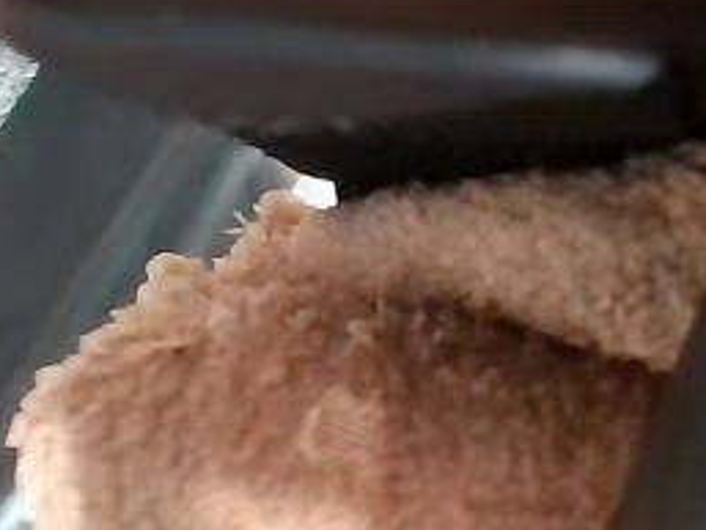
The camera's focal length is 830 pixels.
What is the depth value of the spot at x=276, y=39?
A. 9.2 centimetres
B. 6.6 centimetres
C. 12.9 centimetres
B
What is the depth value of the spot at x=613, y=28?
A. 5.8 centimetres
B. 12.4 centimetres
A
What is the depth value of the spot at x=690, y=50?
A. 5.8 centimetres
B. 8.8 centimetres
A
What is the depth value of the spot at x=652, y=292?
A. 14.6 centimetres
B. 1.5 centimetres
C. 6.9 centimetres
D. 3.3 centimetres
C
